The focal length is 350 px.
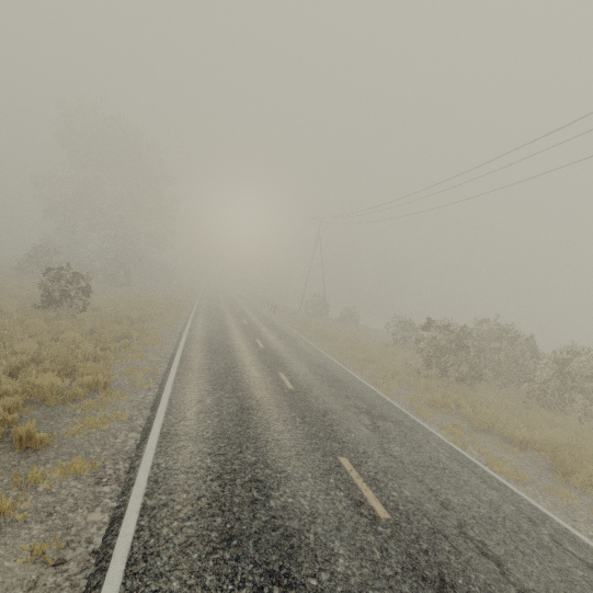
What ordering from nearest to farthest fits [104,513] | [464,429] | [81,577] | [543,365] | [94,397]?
1. [81,577]
2. [104,513]
3. [94,397]
4. [464,429]
5. [543,365]

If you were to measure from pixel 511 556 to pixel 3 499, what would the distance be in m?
6.89

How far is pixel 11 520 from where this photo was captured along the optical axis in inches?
167

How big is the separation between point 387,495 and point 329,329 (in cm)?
2231

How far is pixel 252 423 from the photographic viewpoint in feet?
25.6

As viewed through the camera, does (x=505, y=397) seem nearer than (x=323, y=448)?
No

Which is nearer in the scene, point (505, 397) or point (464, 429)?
point (464, 429)

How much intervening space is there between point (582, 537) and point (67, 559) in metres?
7.82

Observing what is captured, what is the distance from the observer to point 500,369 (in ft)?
60.2

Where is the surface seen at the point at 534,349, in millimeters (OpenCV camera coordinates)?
(11472, 2600, 17172)

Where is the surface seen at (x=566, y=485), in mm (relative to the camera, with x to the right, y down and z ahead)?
(6331, 4461, 8280)

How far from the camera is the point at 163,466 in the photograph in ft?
18.7

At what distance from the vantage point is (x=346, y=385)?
41.8 ft

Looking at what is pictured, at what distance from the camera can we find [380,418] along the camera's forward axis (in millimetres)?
9838

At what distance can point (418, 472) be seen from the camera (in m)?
6.92

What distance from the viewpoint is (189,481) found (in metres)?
5.36

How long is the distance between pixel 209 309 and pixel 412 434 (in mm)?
22100

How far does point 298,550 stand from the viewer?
429 cm

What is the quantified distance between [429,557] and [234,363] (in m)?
9.21

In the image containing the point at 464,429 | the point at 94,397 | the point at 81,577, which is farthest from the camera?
the point at 464,429

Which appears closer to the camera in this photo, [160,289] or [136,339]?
[136,339]
